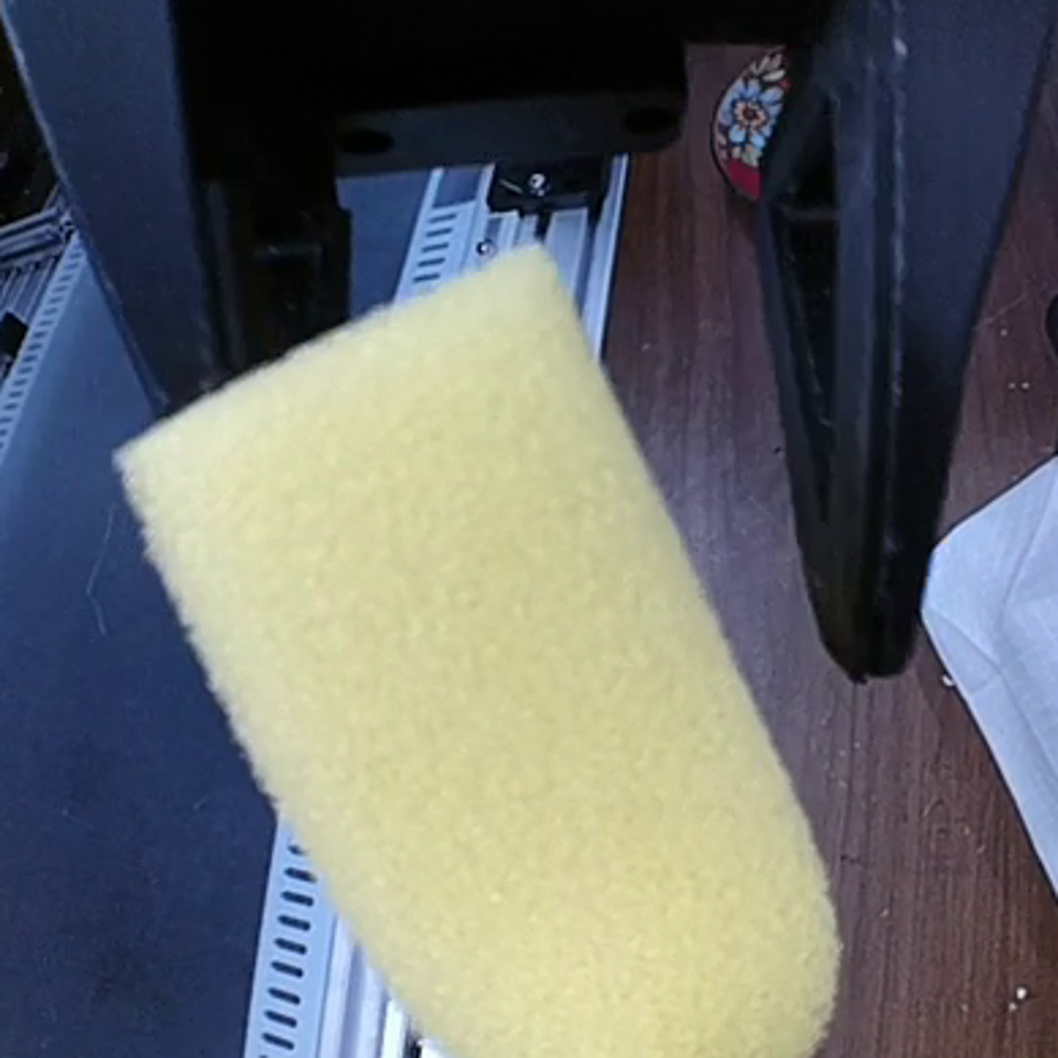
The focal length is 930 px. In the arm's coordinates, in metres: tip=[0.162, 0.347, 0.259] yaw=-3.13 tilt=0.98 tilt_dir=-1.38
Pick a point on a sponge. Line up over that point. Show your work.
Sponge: at (458, 640)
Going straight down, the gripper lands at: (629, 945)
Offset right in the picture ≈ 0.003 m
Offset up in the picture ≈ 0.019 m
Picture right, in the arm's axes = (cos(yaw), sin(yaw)) = (cos(-3.13), sin(-3.13)) = (-1.000, -0.012)
Picture up, in the arm's axes = (-sin(yaw), cos(yaw)) = (0.012, -1.000)
Move = offset right × picture right + offset up × picture up = 0.003 × (-1.000, -0.012) + 0.019 × (0.012, -1.000) = (-0.003, -0.019) m
New position = tip + move = (0.162, 0.347) + (-0.003, -0.019) = (0.159, 0.328) m
Length of the move = √((-0.003)² + (-0.019)²) = 0.019 m
Already lined up (within 0.02 m)? 0.019 < 0.02, so yes
